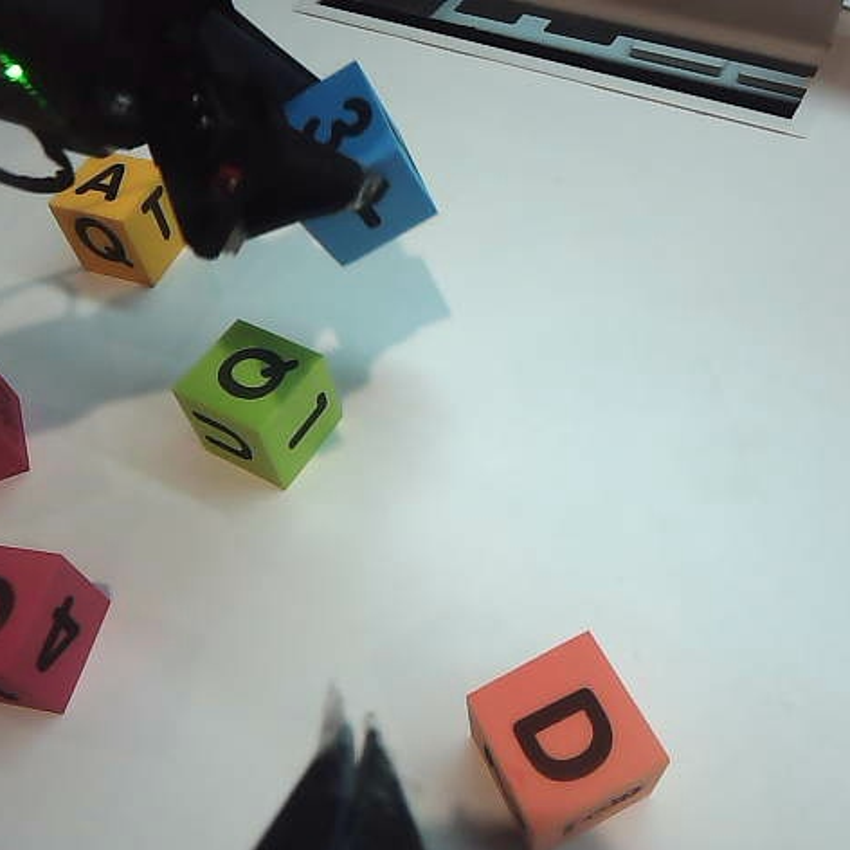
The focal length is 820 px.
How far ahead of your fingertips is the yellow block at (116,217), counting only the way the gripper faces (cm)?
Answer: 38 cm
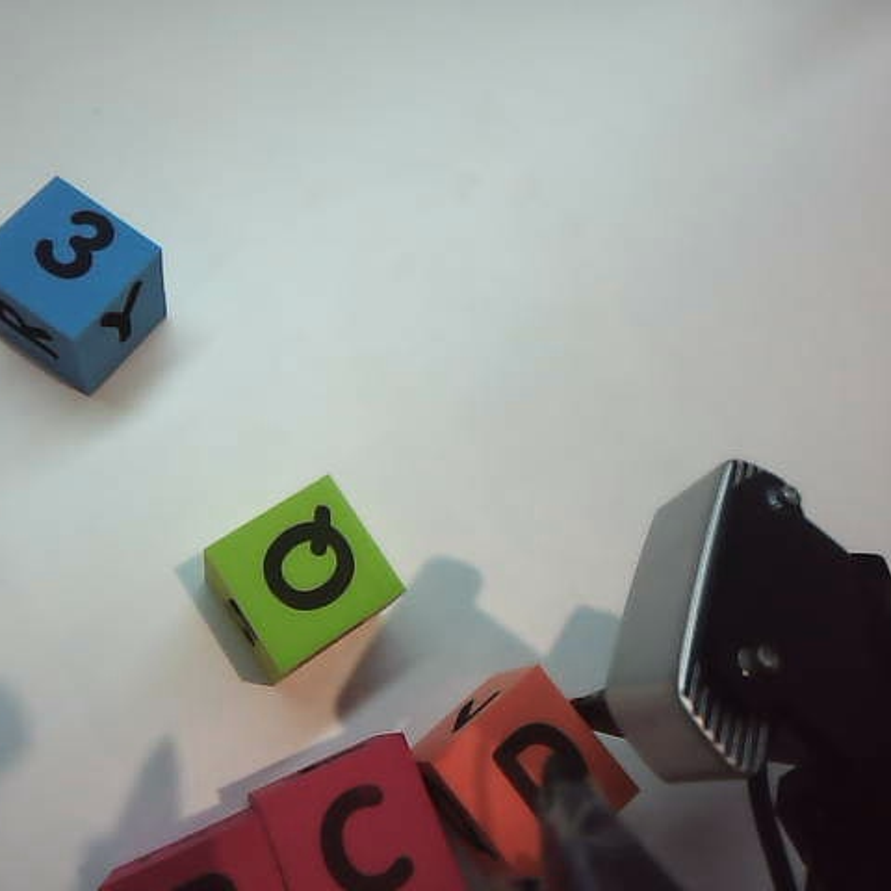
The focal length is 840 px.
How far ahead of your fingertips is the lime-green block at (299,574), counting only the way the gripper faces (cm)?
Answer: 16 cm
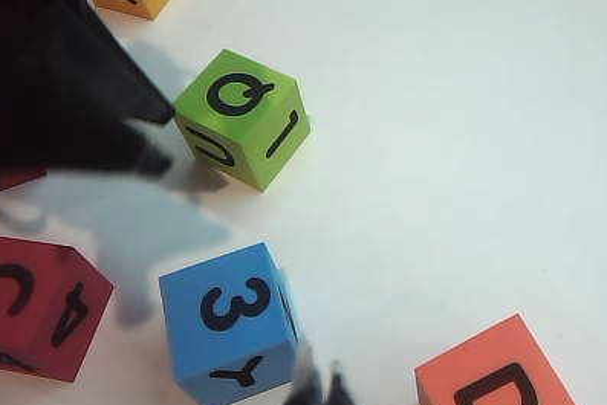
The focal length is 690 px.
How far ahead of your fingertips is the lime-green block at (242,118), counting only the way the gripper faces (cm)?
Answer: 25 cm
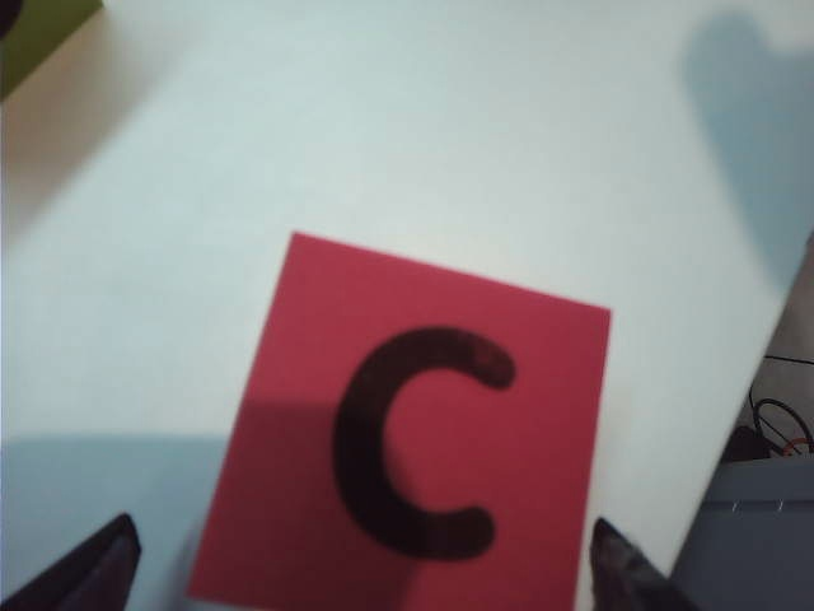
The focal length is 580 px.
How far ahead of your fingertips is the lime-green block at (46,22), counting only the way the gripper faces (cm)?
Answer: 8 cm
